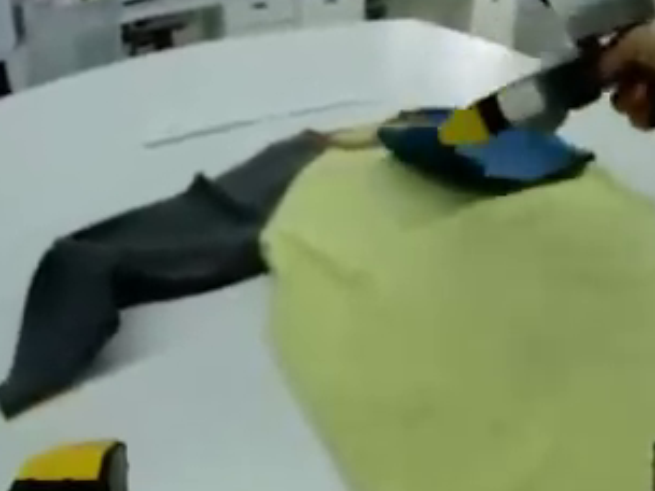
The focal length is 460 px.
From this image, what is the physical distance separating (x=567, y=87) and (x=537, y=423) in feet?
0.650

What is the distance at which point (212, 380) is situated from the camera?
0.228 metres

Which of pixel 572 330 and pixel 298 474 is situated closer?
pixel 298 474

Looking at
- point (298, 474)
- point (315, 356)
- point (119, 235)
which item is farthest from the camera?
point (119, 235)

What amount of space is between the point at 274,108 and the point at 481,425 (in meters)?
0.463

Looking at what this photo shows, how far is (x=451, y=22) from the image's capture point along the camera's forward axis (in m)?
2.843

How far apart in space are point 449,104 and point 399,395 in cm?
44.1

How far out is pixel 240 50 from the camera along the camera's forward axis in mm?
873

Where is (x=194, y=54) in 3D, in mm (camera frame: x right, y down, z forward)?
(-285, -394, 871)

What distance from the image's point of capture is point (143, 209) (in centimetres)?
36.1

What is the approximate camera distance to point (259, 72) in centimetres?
71.3

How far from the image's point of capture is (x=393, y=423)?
0.201 m

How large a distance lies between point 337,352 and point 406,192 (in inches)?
6.71

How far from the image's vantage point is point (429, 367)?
22.6 centimetres

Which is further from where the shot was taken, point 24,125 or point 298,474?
point 24,125

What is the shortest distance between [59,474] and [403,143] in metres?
0.357

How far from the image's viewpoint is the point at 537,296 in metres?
0.262

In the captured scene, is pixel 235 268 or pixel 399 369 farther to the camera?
pixel 235 268

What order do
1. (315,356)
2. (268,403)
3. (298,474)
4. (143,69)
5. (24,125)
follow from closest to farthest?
(298,474), (268,403), (315,356), (24,125), (143,69)

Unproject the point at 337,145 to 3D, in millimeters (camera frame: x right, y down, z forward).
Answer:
(8, -98, 440)

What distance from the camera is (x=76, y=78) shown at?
0.850m

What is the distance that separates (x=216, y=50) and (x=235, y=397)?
845 mm

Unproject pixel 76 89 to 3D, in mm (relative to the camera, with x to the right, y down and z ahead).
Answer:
(-504, -304, 769)
